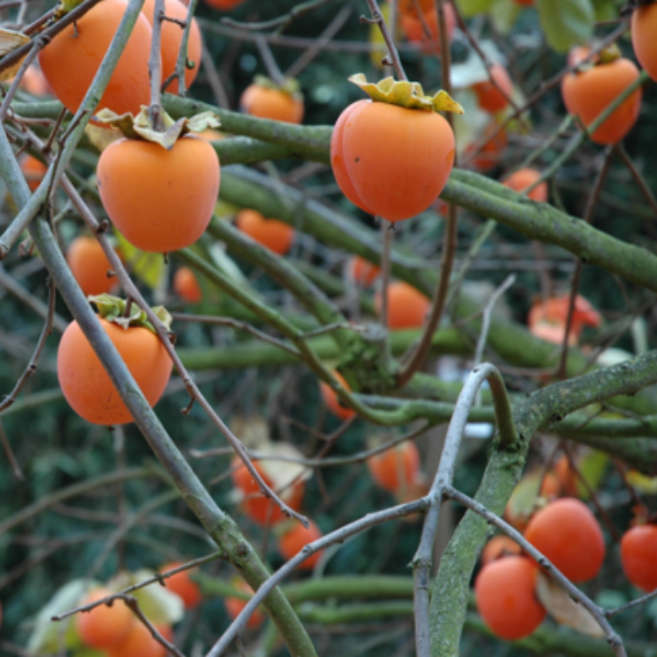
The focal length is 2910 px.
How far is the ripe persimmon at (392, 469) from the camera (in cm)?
313.1
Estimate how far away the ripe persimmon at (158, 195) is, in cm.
171.1
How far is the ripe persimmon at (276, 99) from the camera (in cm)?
297.8
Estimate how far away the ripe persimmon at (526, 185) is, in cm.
274.3
